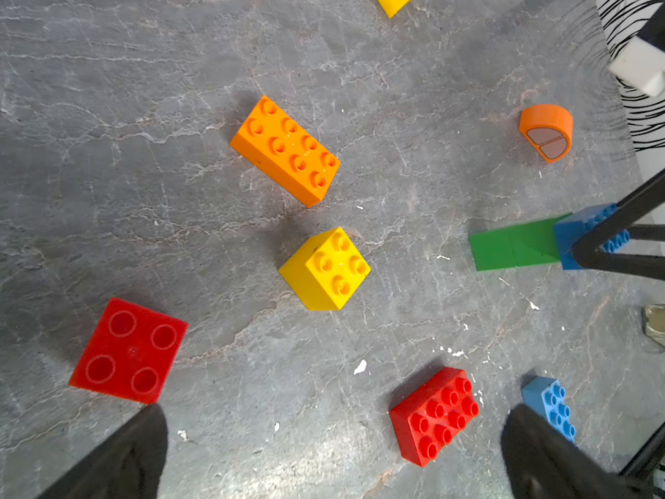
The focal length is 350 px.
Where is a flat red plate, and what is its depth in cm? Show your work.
Location: (131, 351)
Edges: (91, 338), (169, 370)
Size in the image = √((169 - 91)² + (370 - 338)²) = 84 px
Physical size ≈ 3.1 cm
Depth = focal length × physical size / size in the image = 350 × 3.1 / 84 = 12.9 cm
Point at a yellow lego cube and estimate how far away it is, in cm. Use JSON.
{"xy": [324, 267], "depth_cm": 18.9}
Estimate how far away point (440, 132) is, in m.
0.327
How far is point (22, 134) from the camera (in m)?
0.162
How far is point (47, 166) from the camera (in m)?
0.165
